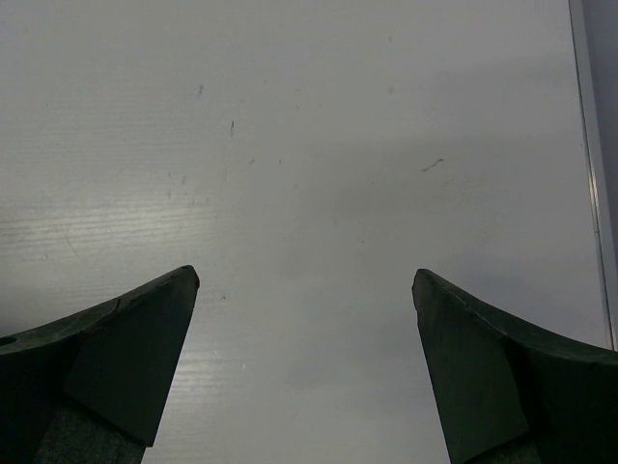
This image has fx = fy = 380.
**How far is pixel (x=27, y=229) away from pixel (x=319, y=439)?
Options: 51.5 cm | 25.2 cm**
25.2 cm

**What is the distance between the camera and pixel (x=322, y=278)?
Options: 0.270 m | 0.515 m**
0.270 m

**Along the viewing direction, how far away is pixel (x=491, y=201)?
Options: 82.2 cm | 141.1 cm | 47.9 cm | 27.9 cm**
27.9 cm

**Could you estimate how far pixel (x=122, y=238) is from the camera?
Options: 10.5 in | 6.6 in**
10.5 in

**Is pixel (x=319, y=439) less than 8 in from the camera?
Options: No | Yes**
No

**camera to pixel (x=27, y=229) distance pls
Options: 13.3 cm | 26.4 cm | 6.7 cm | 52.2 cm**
26.4 cm

